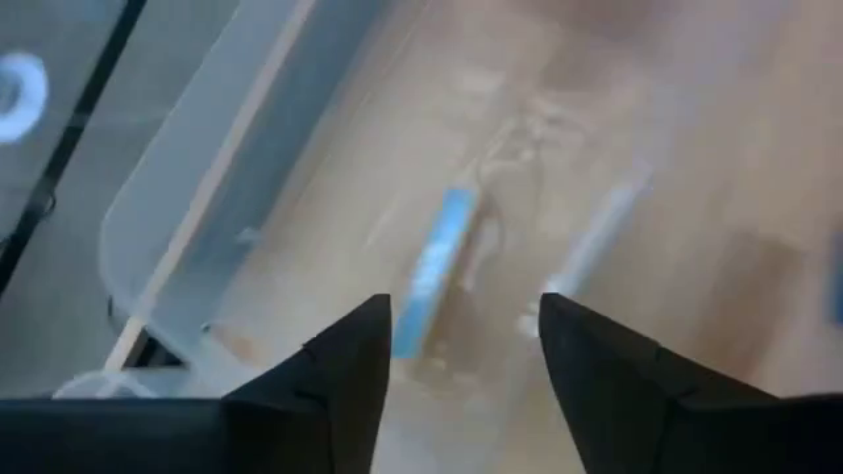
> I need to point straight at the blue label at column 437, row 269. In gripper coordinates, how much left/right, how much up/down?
0.2 inches left, 0.9 inches down
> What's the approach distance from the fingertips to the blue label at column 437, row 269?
around 3.3 inches
